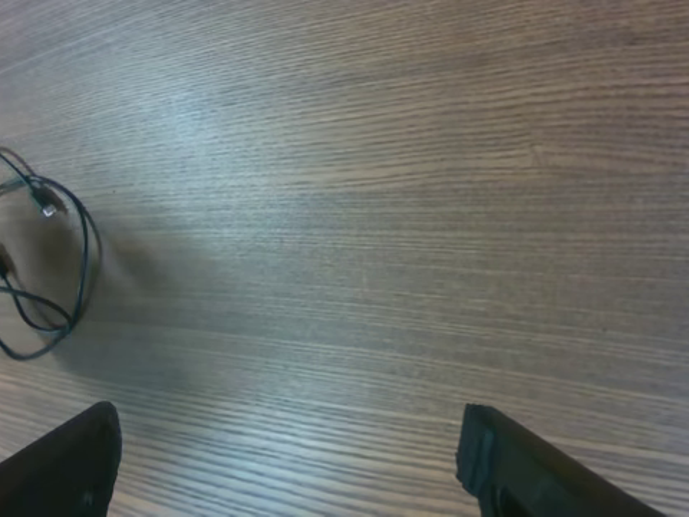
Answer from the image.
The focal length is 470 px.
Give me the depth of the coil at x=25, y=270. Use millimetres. The distance between the camera and the coil at x=25, y=270 comes out to 340 mm.
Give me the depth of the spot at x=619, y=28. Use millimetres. The distance between the camera and the spot at x=619, y=28 comes out to 189 mm.
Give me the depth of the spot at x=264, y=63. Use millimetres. The distance between the camera and the spot at x=264, y=63 comes out to 241 mm.
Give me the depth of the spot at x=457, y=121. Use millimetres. The distance between the camera and the spot at x=457, y=121 comes out to 215 mm.
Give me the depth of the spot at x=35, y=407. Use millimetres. The distance between the camera and the spot at x=35, y=407 comes out to 367 mm.
